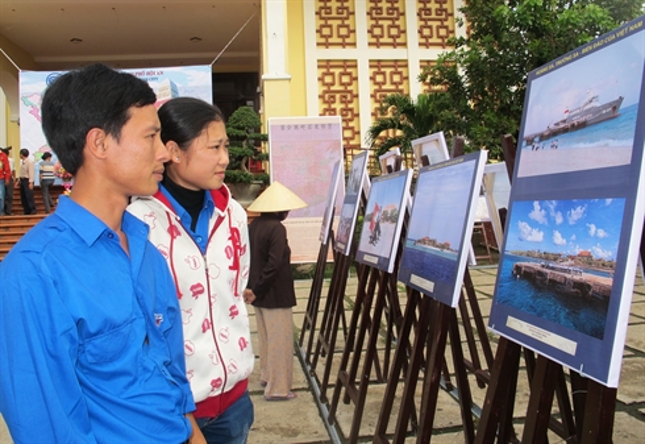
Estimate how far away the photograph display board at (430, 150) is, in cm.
352.7
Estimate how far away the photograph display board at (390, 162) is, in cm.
431.2
